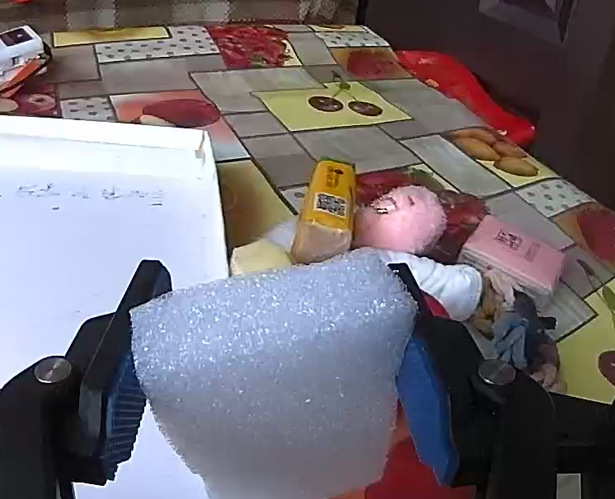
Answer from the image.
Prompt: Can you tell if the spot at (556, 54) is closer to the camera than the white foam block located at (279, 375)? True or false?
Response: false

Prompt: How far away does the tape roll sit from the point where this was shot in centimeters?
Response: tape roll not visible

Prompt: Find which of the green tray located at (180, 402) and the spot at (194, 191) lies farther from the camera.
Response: not visible

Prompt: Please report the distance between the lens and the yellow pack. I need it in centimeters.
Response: approx. 26.7cm

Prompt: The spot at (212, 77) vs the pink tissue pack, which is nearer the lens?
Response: the pink tissue pack

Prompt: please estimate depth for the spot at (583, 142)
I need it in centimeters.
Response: approx. 62.3cm

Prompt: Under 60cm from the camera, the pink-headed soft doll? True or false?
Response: true

